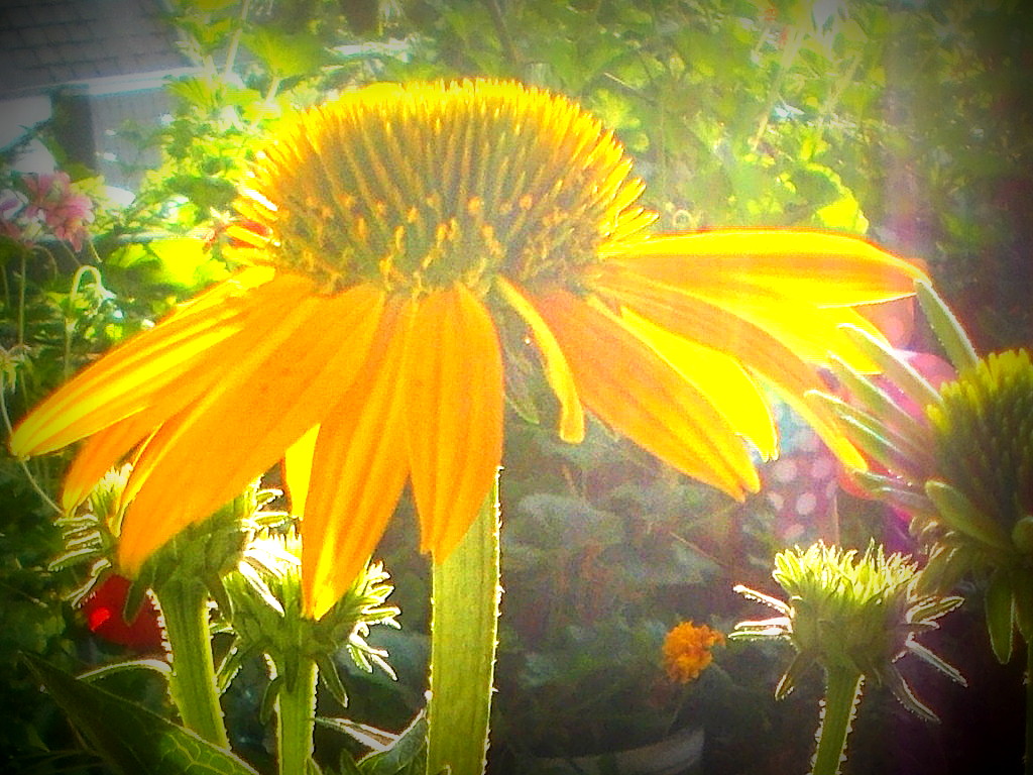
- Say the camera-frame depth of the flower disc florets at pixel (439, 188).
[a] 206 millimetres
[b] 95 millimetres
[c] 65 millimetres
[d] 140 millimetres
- d
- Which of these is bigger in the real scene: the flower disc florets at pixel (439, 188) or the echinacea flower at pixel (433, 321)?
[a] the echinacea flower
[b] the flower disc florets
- a
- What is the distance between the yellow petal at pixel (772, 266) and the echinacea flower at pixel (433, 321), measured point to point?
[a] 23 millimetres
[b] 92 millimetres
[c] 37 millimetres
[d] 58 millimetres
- c
